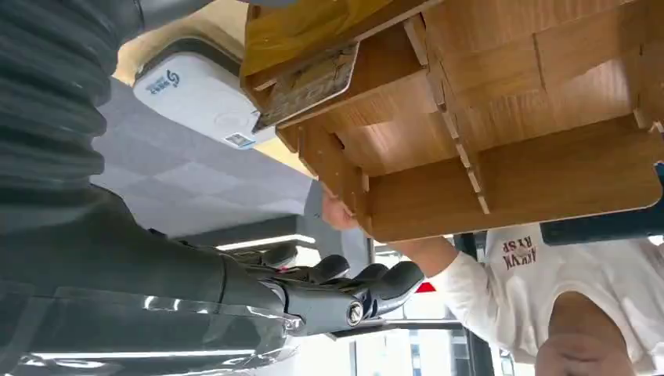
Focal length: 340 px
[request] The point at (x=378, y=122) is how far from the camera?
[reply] 0.268 m
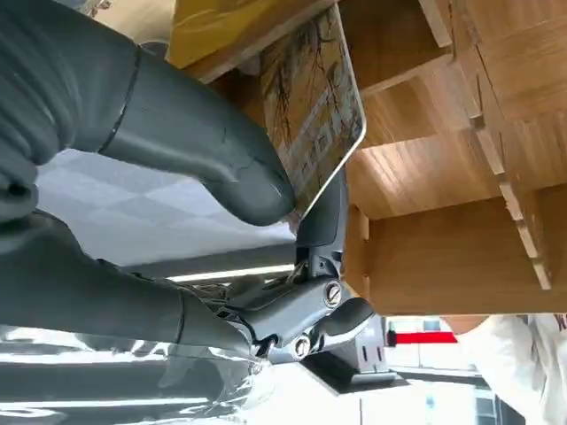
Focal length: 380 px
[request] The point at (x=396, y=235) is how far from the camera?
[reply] 0.274 m
